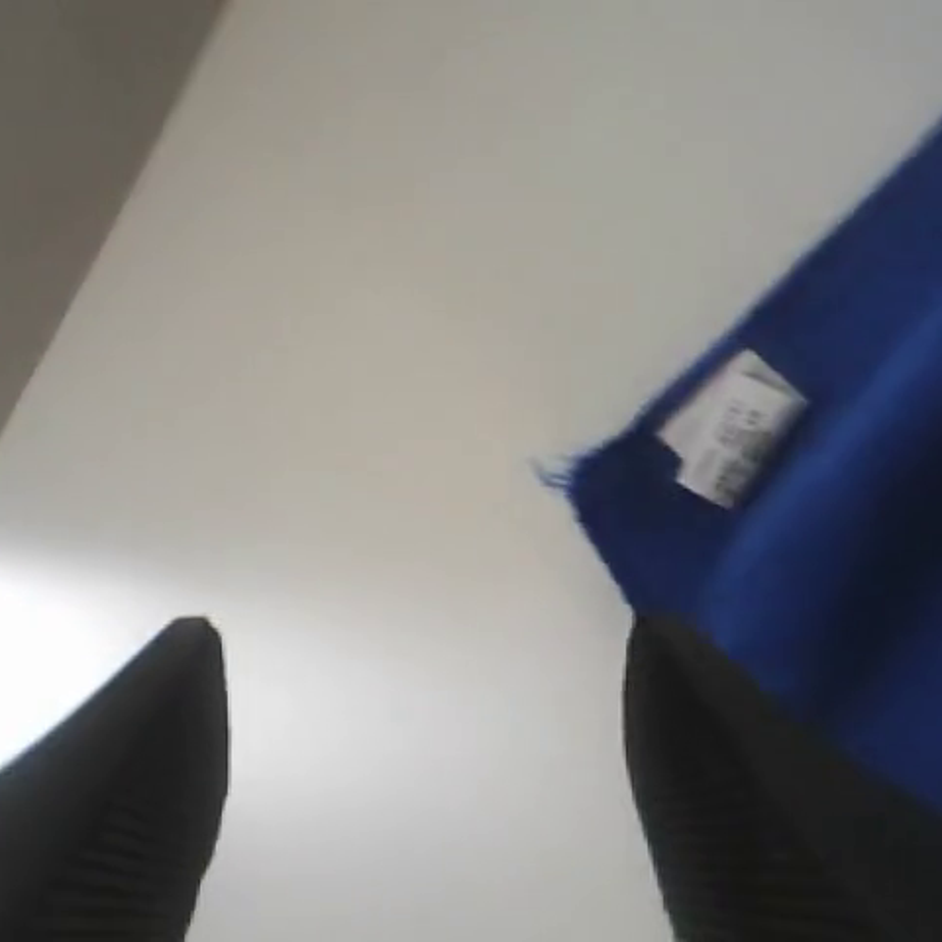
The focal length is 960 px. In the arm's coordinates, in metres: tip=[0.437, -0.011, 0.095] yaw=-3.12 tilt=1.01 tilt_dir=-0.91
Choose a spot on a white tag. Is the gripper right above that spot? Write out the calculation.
White tag: at (732, 454)
Spot straight below the gripper: (743, 734)
Offset right in the picture: about 0.005 m
Offset up in the picture: about 0.053 m
Picture right, in the arm's axes = (cos(yaw), sin(yaw)) = (cos(-3.12), sin(-3.12)) = (-1.000, -0.022)
Picture up, in the arm's axes = (-sin(yaw), cos(yaw)) = (0.022, -1.000)
Move = offset right * picture right + offset up * picture up = 0.005 * (-1.000, -0.022) + 0.053 * (0.022, -1.000) = (-0.004, -0.053) m
New position = tip + move = (0.437, -0.011) + (-0.004, -0.053) = (0.433, -0.064) m
Distance to move = sqrt((-0.004)^2 + (-0.053)^2) = 0.053 m
Lined up (within 0.02 m)? 0.053 >= 0.02, so no
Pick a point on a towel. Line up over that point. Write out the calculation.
Towel: at (886, 532)
Spot straight below the gripper: (743, 734)
Offset right in the picture: about 0.032 m
Offset up in the picture: about 0.031 m
Picture right, in the arm's axes = (cos(yaw), sin(yaw)) = (cos(-3.12), sin(-3.12)) = (-1.000, -0.022)
Picture up, in the arm's axes = (-sin(yaw), cos(yaw)) = (0.022, -1.000)
Move = offset right * picture right + offset up * picture up = 0.032 * (-1.000, -0.022) + 0.031 * (0.022, -1.000) = (-0.031, -0.032) m
New position = tip + move = (0.437, -0.011) + (-0.031, -0.032) = (0.406, -0.043) m
Distance to move = sqrt((-0.031)^2 + (-0.032)^2) = 0.045 m
Lined up before the move (within 0.02 m)? 0.045 >= 0.02, so no
